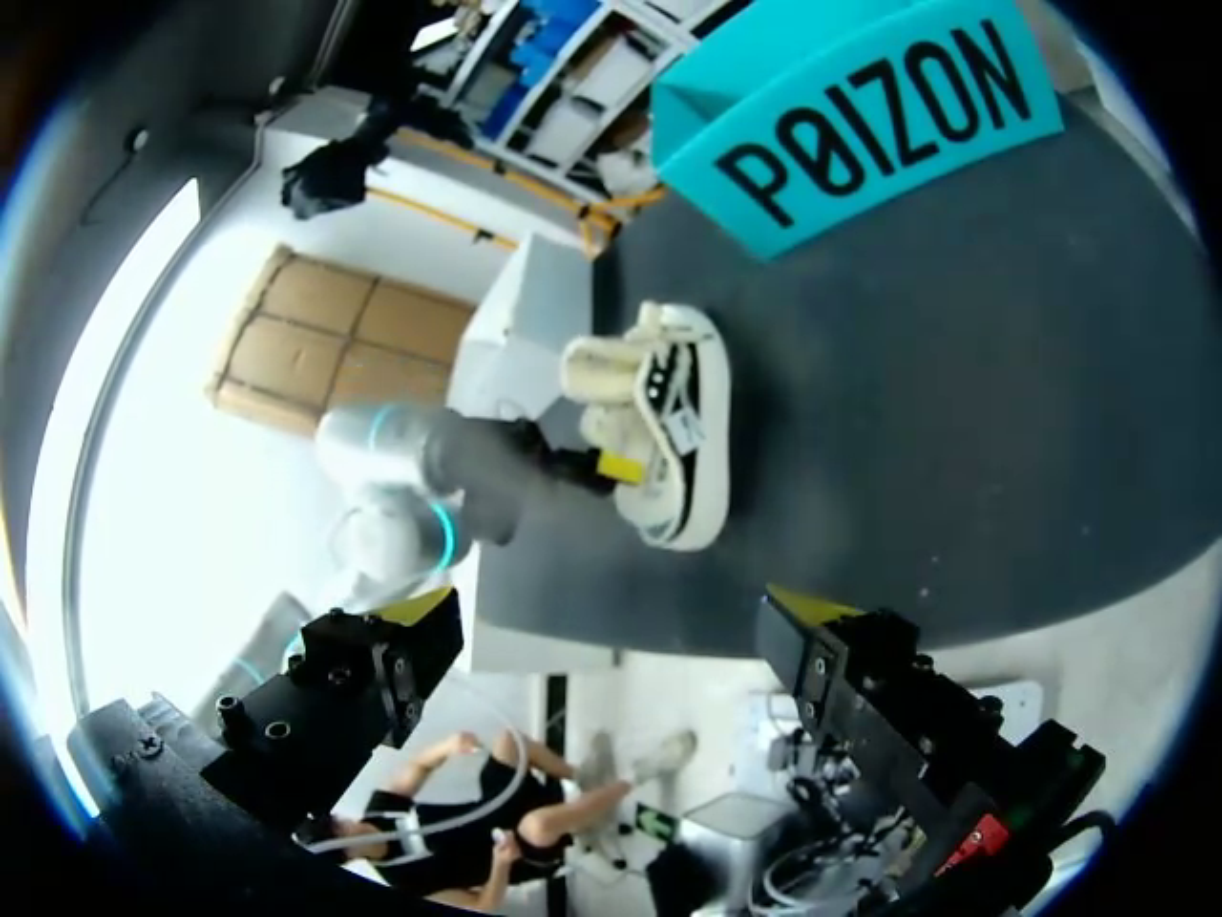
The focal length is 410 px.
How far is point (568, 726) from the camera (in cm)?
161.5
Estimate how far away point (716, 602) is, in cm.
32.1
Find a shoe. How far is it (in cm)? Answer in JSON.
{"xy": [678, 409], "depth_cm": 34.6}
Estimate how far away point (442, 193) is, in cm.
182.1
